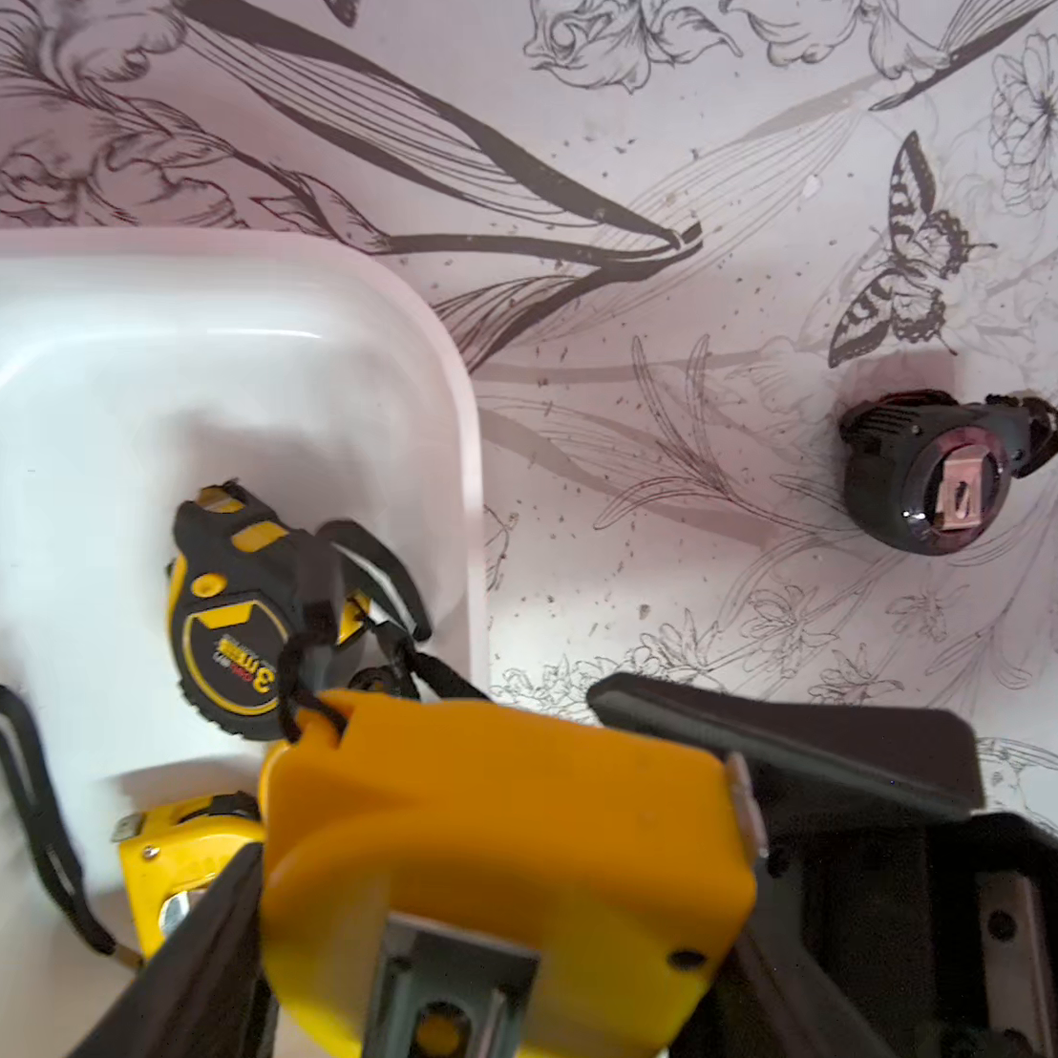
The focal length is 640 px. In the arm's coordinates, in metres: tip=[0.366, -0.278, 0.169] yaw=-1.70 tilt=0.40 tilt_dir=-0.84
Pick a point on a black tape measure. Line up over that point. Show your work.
Black tape measure: pixel (236, 594)
Where the gripper would land: (492, 883)
Offset right in the image ≈ -0.047 m
Offset up in the image ≈ 0.013 m
Image right, in the arm's axes = (cos(yaw), sin(yaw)) = (cos(-1.70), sin(-1.70)) = (-0.129, -0.992)
Image up, in the arm's axes = (-sin(yaw), cos(yaw)) = (0.992, -0.129)
Move = offset right × image right + offset up × image up = -0.047 × (-0.129, -0.992) + 0.013 × (0.992, -0.129) = (0.019, 0.045) m
Goal = tip + move = (0.366, -0.278) + (0.019, 0.045) = (0.385, -0.233) m
Length of the move = √(0.019² + 0.045²) = 0.049 m
Already lined up (within 0.02 m)? 0.049 ≥ 0.02, so no
